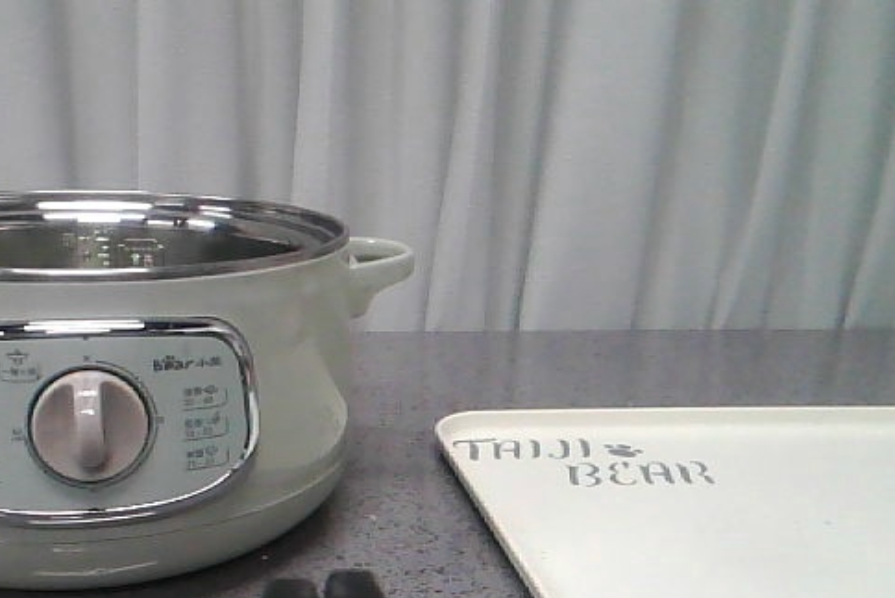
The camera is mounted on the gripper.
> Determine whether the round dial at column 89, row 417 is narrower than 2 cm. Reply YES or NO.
NO
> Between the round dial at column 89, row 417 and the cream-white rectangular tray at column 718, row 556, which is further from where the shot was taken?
the cream-white rectangular tray
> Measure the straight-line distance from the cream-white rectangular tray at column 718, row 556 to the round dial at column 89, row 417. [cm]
28.1 cm
